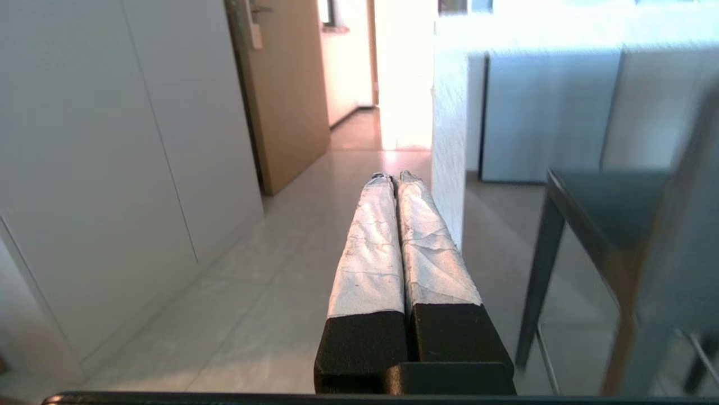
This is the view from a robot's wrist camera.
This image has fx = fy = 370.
The distance between the lens and pixel column 179, row 180 is 1.43 metres.
From pixel column 122, row 133 to pixel column 561, row 143 it is 2.11 metres.
Between pixel column 528, row 88 and pixel column 289, row 278, the more distant from the lens is pixel column 528, row 88.
The distance from the camera to pixel column 272, row 251 is 1.71 metres.
The estimated depth of pixel column 122, row 133 from the camera is 1.18 metres.
The distance of pixel column 528, row 88 from pixel column 266, row 289 is about 1.71 metres.
Along the camera's viewing axis, pixel column 561, row 143 is 2.05 metres out.
The distance between the camera and pixel column 266, row 289 comes out to 1.43 metres.
